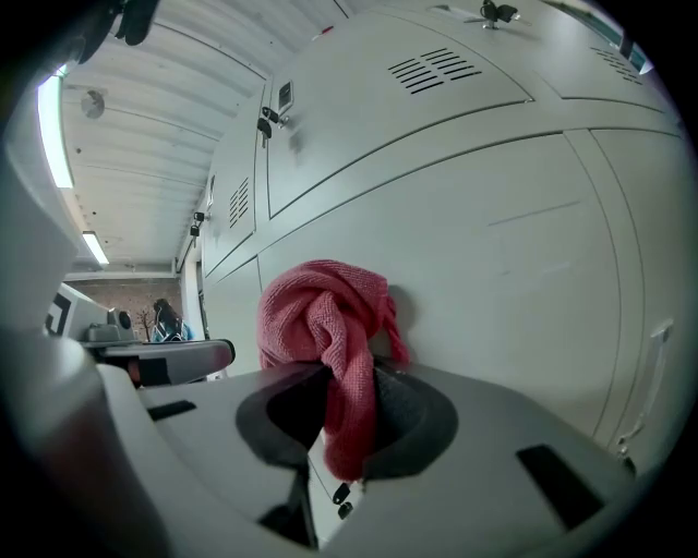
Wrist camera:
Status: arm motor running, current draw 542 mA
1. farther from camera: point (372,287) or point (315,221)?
point (315,221)
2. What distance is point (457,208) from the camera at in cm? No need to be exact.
8
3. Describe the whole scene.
A gripper holds a crumpled pink cloth in front of a bank of pale grey metal lockers or cabinets with vent slots and keys in some locks. Bright strip lights hang from a white ridged ceiling on the left. A person with dark hair seems to be in the background, and the view is curved by a fisheye lens.
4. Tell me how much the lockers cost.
I can't tell the lockers' price from a photo.
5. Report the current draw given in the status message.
542 mA
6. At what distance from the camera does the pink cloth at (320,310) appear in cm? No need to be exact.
9
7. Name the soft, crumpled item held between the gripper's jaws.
A pink cloth
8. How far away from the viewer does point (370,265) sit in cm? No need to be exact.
11
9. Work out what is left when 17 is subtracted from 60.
43
